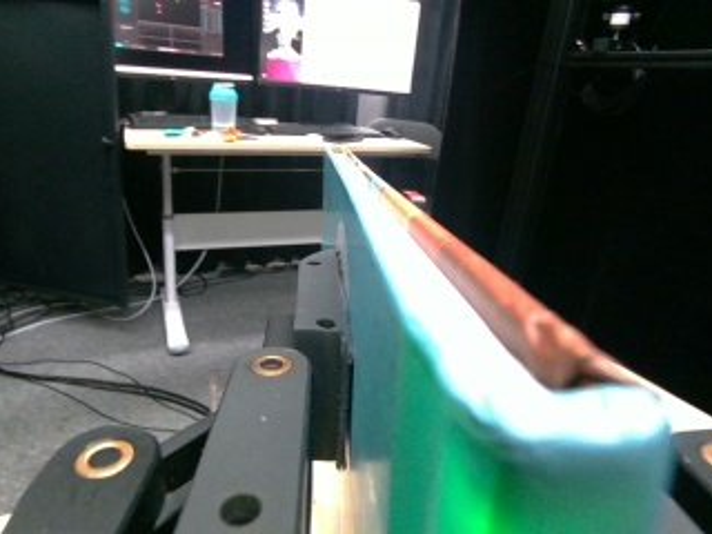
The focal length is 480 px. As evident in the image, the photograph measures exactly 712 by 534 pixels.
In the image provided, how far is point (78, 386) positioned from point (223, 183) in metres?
0.88

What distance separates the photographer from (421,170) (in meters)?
2.10

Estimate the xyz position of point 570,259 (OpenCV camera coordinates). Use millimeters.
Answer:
(660, -24, 1534)

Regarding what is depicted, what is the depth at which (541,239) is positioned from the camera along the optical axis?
1634 millimetres

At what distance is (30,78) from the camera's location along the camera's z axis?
4.407 ft

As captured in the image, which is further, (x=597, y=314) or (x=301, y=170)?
(x=301, y=170)

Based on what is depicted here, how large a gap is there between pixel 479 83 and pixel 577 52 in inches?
11.57

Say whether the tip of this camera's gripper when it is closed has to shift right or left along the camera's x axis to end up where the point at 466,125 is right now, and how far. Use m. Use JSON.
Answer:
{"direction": "right", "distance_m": 0.329}

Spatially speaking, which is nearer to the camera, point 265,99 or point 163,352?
point 163,352

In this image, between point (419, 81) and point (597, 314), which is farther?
point (419, 81)

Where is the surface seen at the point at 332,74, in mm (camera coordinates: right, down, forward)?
(-91, -729, 1825)

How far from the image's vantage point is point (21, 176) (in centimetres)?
146.3

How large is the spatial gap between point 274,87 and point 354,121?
38.2 cm

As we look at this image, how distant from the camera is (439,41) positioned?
6.839ft

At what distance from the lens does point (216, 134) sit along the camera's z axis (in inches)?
58.51

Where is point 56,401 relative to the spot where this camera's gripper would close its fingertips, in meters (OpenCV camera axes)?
(-0.841, 0.370, 1.180)

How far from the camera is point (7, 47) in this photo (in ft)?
4.32

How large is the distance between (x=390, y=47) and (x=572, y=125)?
29.99 inches

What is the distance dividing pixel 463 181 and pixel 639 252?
1.724 ft

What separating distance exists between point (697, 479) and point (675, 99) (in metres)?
1.47

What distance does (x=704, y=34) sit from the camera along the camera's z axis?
1197 mm

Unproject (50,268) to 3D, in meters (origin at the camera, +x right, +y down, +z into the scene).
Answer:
(-1.048, 0.004, 1.581)

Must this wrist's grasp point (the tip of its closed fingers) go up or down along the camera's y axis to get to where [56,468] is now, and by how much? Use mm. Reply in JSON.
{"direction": "down", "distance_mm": 19}

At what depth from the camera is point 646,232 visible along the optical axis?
4.317 feet

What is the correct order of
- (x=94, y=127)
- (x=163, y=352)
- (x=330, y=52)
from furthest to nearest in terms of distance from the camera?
(x=330, y=52)
(x=163, y=352)
(x=94, y=127)

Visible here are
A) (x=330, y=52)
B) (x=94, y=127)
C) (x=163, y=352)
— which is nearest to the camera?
(x=94, y=127)

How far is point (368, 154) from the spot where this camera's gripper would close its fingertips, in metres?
1.59
